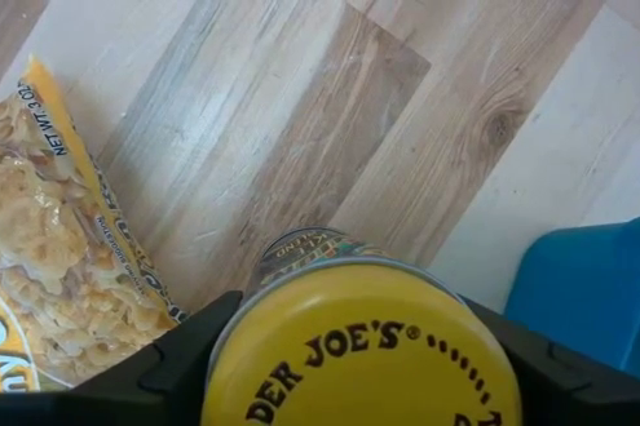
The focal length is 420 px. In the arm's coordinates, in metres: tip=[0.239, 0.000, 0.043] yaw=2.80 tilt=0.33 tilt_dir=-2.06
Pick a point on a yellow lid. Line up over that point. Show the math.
Yellow lid: at (362, 378)
Spot straight below the gripper: (342, 310)
Offset right in the picture ≈ -0.004 m
Offset up in the picture ≈ 0.001 m
Picture right, in the arm's axes = (cos(yaw), sin(yaw)) = (cos(2.80), sin(2.80)) = (-0.942, 0.335)
Picture up, in the arm's axes = (-sin(yaw), cos(yaw)) = (-0.335, -0.942)
Move = offset right * picture right + offset up * picture up = -0.004 * (-0.942, 0.335) + 0.001 * (-0.335, -0.942) = (0.003, -0.002) m
New position = tip + move = (0.239, 0.000) + (0.003, -0.002) = (0.242, -0.002) m
Length of the move = sqrt(0.003^2 + (-0.002)^2) = 0.004 m
Lined up to begin with (within 0.02 m)? 0.004 < 0.02, so yes
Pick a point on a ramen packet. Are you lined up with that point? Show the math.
Ramen packet: at (30, 301)
Spot straight below the gripper: (342, 310)
Offset right in the picture ≈ -0.089 m
Offset up in the picture ≈ 0.000 m
Picture right, in the arm's axes = (cos(yaw), sin(yaw)) = (cos(2.80), sin(2.80)) = (-0.942, 0.335)
Picture up, in the arm's axes = (-sin(yaw), cos(yaw)) = (-0.335, -0.942)
Move = offset right * picture right + offset up * picture up = -0.089 * (-0.942, 0.335) + 0.000 * (-0.335, -0.942) = (0.084, -0.030) m
New position = tip + move = (0.239, 0.000) + (0.084, -0.030) = (0.323, -0.030) m
Length of the move = sqrt(0.084^2 + (-0.030)^2) = 0.089 m
Lined up (within 0.02 m)? 0.089 >= 0.02, so no
